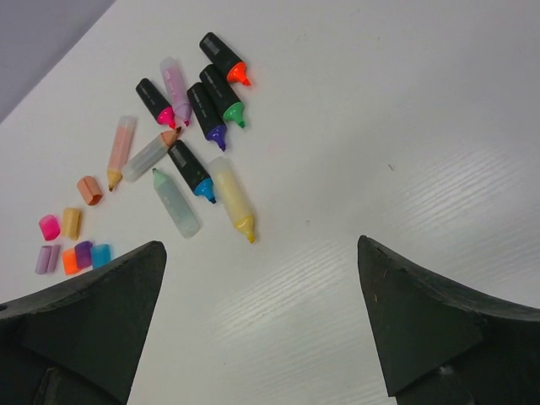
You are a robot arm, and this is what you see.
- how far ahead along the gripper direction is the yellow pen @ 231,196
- 15.4 cm
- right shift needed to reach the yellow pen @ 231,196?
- no
